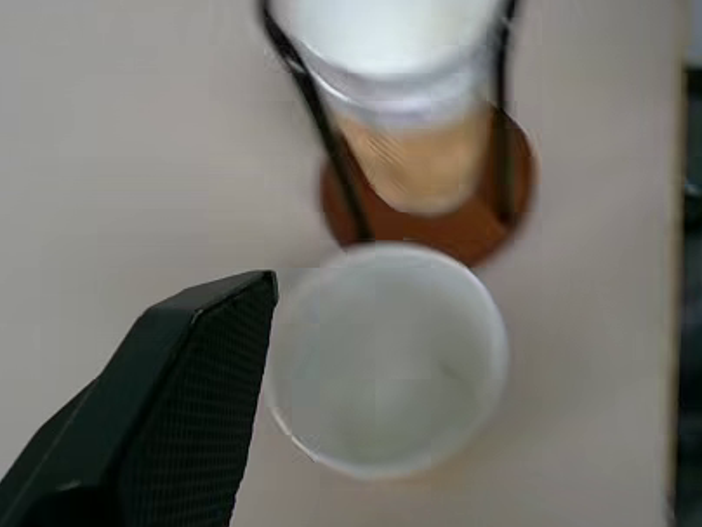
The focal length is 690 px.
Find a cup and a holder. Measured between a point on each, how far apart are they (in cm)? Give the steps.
Cup: at (393, 13), depth: about 25.2 cm
Holder: at (471, 232), depth: about 31.3 cm
Difference across the image: about 8.6 cm
Depth difference = 31.3 - 25.2 = 6.1 cm
Straight-line distance = sqrt(difference across the image^2 + depth difference^2) = sqrt(8.6^2 + 6.1^2) = 10.5 cm
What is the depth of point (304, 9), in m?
0.241
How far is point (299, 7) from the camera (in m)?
0.240
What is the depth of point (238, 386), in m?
0.088
